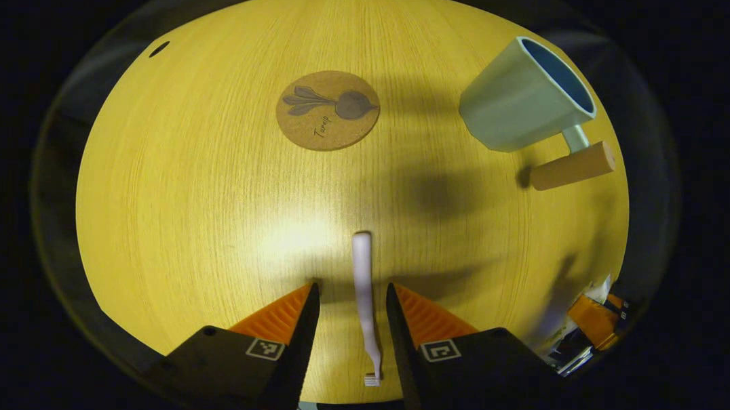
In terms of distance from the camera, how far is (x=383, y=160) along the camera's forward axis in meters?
0.165

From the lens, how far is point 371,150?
16.4 cm

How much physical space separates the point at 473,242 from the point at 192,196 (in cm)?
25.7

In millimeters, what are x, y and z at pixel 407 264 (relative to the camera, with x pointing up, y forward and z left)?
(-53, 163, -34)

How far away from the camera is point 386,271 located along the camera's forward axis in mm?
162

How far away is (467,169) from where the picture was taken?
16.8 centimetres

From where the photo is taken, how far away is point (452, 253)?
16.6cm

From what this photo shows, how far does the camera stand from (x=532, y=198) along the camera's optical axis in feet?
0.574

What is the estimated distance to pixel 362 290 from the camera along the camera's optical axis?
15.1 centimetres

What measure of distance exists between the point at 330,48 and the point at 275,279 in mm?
248

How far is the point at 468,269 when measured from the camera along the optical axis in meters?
0.167

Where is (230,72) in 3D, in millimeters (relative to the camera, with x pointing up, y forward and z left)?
(159, 153, 139)

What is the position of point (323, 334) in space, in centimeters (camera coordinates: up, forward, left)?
(-13.0, 15.7, 3.5)

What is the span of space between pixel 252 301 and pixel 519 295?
0.870 feet

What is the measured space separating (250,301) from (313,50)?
275mm

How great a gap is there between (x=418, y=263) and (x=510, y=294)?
4.75 inches

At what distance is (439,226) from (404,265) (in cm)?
4.5

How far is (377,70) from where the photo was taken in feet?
0.535
